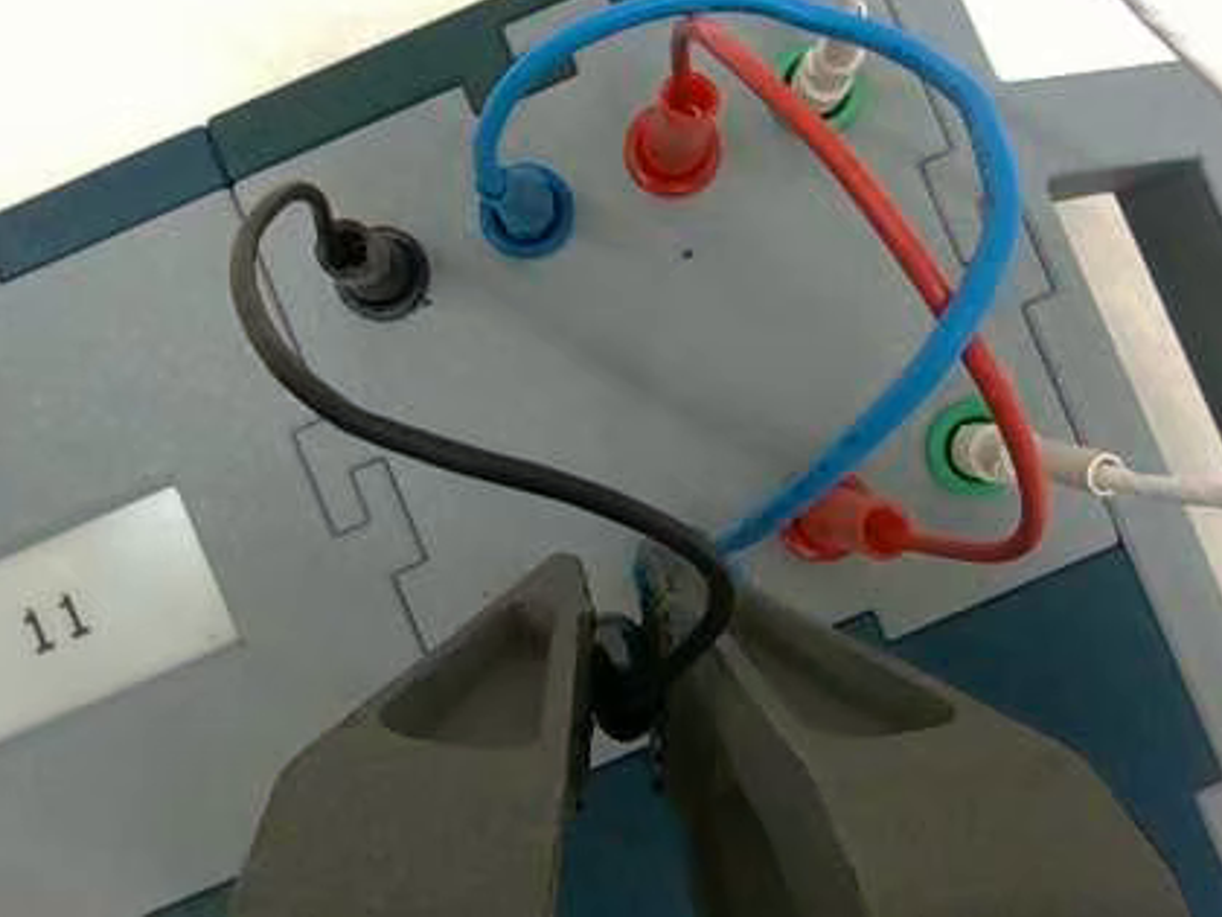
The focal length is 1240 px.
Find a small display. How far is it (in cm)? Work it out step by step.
Pixel: (56, 615)
Endpoints: (23, 549), (90, 706)
Apparent span = √((90 − 23)² + (706 − 549)²) = 171 px
Physical span ≈ 2.6 cm
Depth = focal length × physical span / apparent span = 1240 × 2.6 / 171 = 18.9 cm
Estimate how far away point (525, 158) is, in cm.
18.4
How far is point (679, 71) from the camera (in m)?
0.171
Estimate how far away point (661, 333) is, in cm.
18.3
